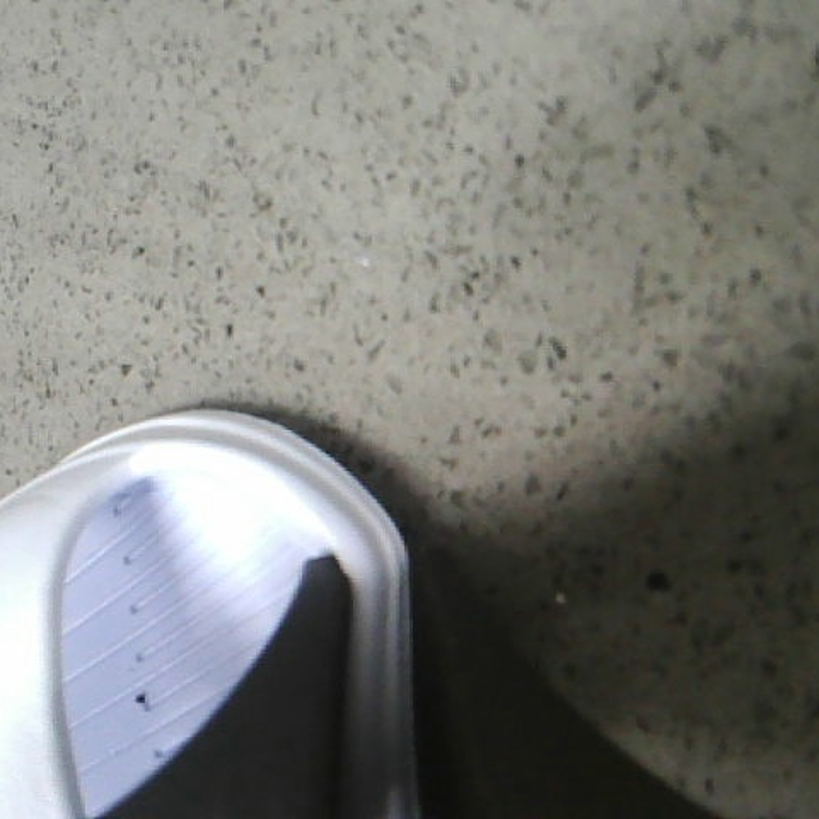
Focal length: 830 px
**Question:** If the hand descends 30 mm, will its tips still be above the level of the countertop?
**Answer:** no

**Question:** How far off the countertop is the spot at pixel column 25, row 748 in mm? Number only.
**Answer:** 23

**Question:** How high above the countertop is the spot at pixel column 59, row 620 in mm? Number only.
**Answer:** 16

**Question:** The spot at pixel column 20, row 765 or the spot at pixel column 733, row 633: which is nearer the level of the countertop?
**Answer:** spot at pixel column 733, row 633

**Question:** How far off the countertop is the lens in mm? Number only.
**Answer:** 112

